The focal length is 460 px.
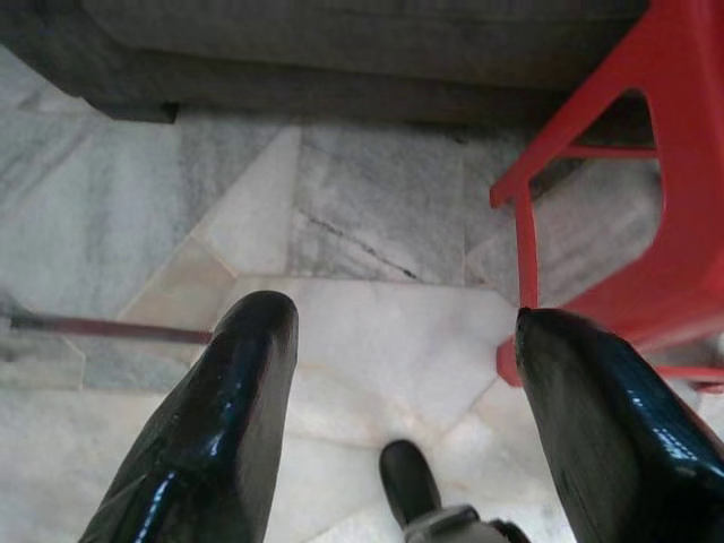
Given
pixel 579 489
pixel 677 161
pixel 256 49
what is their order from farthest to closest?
1. pixel 256 49
2. pixel 677 161
3. pixel 579 489

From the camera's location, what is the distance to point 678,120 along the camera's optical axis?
0.352 metres

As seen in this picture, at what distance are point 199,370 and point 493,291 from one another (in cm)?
70.4

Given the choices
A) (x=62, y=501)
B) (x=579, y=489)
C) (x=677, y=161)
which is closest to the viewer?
(x=579, y=489)

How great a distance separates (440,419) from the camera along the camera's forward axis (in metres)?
0.684

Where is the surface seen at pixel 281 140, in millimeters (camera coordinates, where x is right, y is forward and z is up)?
(-156, 820, 230)

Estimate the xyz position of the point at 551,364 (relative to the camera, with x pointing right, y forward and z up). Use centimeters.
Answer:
(3.4, 8.5, -1.8)

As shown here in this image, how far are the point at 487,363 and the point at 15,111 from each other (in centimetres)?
96.8

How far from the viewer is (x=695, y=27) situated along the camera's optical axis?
344 mm

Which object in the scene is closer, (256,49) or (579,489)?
(579,489)

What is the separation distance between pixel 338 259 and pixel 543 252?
0.337 metres

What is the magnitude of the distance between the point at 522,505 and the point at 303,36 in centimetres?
68.0

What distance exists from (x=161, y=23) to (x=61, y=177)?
1.459 ft

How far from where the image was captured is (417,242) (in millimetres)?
761

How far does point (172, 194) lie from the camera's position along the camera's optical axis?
2.614 feet

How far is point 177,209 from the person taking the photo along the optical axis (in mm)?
788

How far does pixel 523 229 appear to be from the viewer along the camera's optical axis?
640 mm

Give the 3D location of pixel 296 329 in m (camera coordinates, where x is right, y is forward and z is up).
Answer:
(-0.016, 0.106, -0.014)

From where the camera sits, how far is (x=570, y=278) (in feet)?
2.435

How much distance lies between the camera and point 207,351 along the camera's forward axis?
7.4 cm

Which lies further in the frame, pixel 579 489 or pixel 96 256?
pixel 96 256

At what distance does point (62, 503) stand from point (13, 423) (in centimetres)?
14.6

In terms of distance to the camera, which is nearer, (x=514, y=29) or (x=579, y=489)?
(x=579, y=489)
